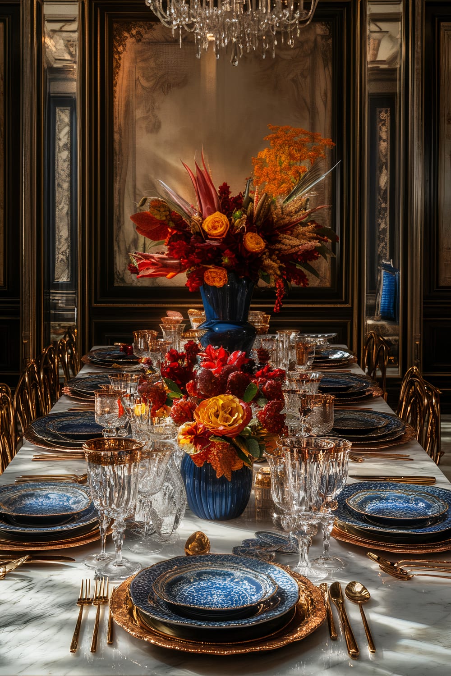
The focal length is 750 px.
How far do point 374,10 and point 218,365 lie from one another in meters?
4.92

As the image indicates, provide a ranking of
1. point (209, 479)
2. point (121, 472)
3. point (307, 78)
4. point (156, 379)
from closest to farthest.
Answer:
1. point (121, 472)
2. point (209, 479)
3. point (156, 379)
4. point (307, 78)

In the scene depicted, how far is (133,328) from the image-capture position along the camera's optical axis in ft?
18.8

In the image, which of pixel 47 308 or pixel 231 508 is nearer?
pixel 231 508

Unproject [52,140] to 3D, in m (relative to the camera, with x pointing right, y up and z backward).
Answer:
(-1.31, 1.49, -5.69)

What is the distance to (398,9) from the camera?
18.5 ft

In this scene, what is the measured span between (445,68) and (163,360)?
433 cm

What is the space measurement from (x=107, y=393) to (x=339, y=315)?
4.03m

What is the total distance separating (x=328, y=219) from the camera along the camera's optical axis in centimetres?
572

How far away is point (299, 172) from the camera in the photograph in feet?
15.4

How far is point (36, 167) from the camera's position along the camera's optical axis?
223 inches

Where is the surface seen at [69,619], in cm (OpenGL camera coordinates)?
(-23, -41, -110)

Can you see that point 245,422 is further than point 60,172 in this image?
No

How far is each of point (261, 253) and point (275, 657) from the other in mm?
1447

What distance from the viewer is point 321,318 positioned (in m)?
5.74

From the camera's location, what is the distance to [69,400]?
2.85 m

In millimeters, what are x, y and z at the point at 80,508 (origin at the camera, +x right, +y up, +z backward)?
(-294, -346, -1529)

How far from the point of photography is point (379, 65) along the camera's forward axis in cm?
566

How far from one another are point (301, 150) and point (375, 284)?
1.20 m

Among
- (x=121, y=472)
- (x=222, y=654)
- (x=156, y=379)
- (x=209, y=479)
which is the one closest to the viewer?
(x=222, y=654)

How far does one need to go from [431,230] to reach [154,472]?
5.07 meters

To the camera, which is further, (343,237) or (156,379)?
(343,237)

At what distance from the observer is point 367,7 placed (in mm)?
5586
